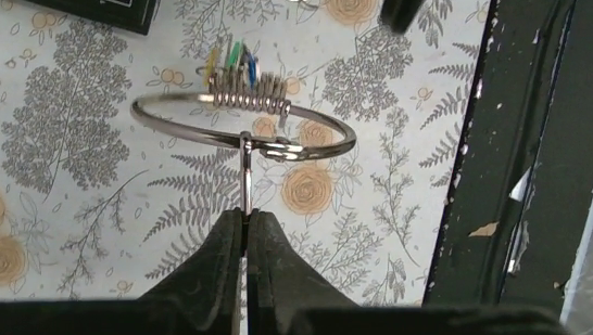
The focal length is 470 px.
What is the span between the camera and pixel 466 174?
0.38 metres

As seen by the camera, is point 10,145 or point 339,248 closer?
point 10,145

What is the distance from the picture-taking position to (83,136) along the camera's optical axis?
327 mm

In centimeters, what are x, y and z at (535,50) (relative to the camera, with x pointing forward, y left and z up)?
(37.7, -18.6, 9.2)

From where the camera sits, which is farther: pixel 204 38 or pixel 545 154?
pixel 545 154

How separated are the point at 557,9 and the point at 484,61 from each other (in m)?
0.07

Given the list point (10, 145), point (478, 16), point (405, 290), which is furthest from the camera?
point (405, 290)

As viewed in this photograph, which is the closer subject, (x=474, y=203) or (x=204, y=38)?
(x=204, y=38)

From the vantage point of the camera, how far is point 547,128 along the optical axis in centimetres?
38.8

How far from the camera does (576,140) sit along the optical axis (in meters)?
0.39

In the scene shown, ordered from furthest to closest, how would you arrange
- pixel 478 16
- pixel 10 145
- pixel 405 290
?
1. pixel 405 290
2. pixel 478 16
3. pixel 10 145

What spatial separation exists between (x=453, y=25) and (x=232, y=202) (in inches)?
8.48

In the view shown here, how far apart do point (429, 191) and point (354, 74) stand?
112 mm

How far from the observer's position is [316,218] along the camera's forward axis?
368 mm

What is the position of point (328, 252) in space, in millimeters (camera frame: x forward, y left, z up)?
(374, -24, -67)

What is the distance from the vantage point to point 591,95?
390 millimetres

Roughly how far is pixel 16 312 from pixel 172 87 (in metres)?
0.32

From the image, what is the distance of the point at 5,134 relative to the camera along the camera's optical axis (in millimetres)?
317

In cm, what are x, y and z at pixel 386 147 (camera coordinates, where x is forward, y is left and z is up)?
(37.0, -6.8, 1.5)

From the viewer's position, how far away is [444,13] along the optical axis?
362 mm

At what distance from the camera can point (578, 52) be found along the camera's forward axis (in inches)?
15.06

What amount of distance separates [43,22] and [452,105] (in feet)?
1.01

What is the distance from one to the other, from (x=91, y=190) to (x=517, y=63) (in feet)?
1.12
